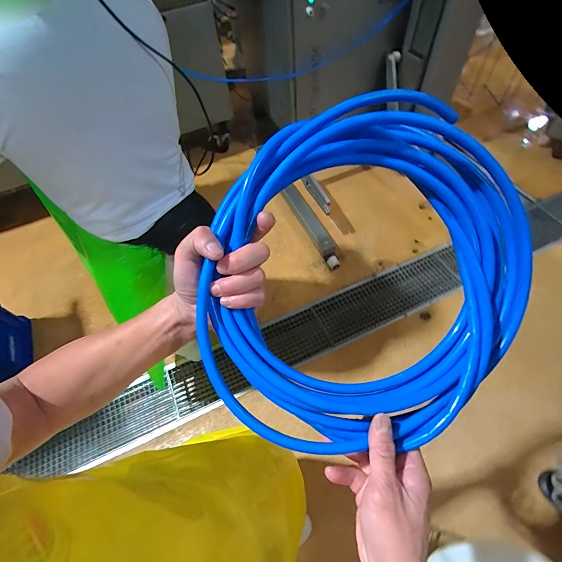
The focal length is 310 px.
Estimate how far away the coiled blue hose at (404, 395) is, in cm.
32.5
